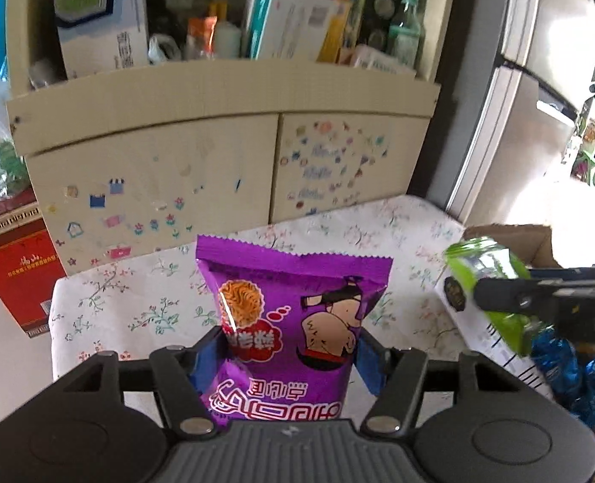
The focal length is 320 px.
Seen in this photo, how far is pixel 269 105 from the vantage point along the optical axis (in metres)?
0.311

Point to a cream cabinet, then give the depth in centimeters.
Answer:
(192, 173), 31.4 centimeters

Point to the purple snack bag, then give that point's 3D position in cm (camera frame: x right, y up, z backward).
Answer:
(294,330), at (-0.1, -3.7, -12.8)

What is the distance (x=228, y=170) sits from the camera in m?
0.335

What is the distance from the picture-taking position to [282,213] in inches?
16.34

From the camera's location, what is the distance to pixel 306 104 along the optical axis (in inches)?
13.12

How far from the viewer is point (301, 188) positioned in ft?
1.330

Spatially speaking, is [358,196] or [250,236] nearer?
[250,236]

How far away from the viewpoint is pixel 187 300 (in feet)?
0.976

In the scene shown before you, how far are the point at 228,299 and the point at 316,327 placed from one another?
0.131 feet

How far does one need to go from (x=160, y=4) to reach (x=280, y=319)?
0.354m

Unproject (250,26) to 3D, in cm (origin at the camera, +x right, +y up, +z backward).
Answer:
(-4.7, 22.5, -27.3)

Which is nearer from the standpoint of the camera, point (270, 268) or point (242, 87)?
point (270, 268)

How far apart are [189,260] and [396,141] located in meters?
0.334

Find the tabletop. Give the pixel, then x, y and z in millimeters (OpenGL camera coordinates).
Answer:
[145,313], at (-148, -69, -277)

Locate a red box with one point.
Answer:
[13, 266]

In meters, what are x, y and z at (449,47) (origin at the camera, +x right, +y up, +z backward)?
(0.271, 0.349, -0.439)

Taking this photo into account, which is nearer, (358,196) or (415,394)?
(415,394)

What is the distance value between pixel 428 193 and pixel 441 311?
1.103 feet

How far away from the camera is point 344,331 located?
0.421 ft

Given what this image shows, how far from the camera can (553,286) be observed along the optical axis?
0.107 meters
